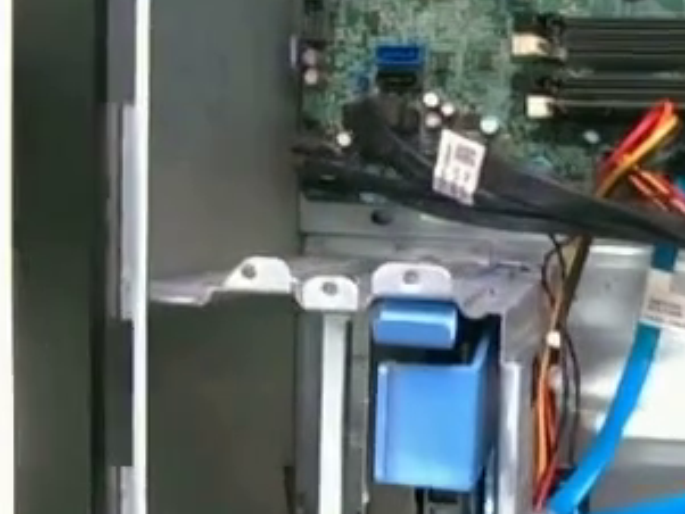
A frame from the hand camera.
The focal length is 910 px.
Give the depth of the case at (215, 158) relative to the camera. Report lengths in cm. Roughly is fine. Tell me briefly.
Roughly 25 centimeters from the viewpoint.
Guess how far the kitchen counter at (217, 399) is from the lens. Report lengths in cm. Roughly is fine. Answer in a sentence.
I don't see any kitchen counter in this image.
